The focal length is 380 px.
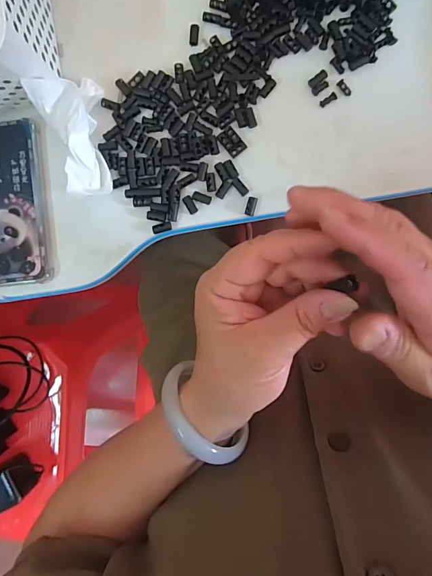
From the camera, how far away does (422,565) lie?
0.197 m

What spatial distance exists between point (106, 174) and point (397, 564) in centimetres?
35.6

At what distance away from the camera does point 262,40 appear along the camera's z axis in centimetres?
33.6

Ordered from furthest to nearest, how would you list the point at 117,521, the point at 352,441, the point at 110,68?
the point at 110,68 > the point at 117,521 > the point at 352,441

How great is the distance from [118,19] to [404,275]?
0.386 m

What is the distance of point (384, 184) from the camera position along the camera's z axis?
1.152ft

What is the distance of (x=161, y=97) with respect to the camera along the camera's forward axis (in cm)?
35.8

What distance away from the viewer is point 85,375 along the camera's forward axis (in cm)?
66.8

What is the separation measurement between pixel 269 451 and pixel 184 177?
0.247m

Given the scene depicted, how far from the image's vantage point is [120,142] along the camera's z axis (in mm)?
369

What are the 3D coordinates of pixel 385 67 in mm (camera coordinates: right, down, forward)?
(163, -214, 329)

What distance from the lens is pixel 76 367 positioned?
644mm

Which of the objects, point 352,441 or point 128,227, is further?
point 128,227

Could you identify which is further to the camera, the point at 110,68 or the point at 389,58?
the point at 110,68

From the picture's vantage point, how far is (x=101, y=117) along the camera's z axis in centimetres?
36.6

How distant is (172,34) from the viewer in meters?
0.351

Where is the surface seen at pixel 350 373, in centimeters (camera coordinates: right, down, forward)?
(10.5, 6.1, 30.0)

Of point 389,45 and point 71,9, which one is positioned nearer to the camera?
point 389,45

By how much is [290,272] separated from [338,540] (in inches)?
5.52

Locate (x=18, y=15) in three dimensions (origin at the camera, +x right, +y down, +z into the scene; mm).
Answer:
(-162, -229, 294)

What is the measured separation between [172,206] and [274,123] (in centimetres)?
12.8

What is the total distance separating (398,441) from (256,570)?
0.352 ft

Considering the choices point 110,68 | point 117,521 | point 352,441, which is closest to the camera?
point 352,441
